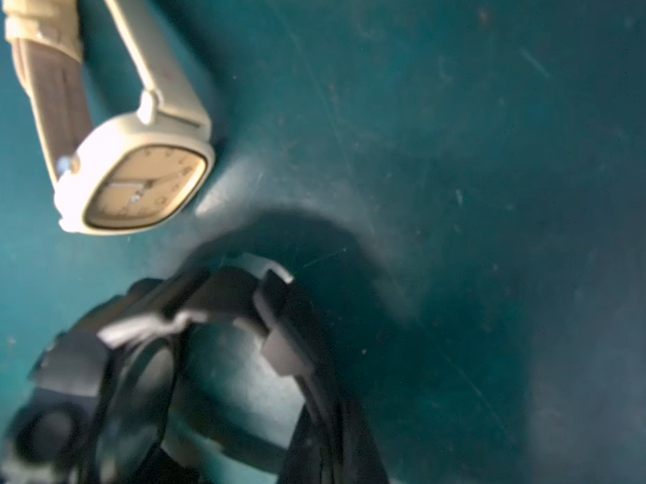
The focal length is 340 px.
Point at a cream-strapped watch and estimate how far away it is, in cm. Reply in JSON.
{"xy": [127, 171], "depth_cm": 8.0}
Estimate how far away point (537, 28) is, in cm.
7.5
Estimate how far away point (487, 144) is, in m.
0.08
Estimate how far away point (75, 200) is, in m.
0.08
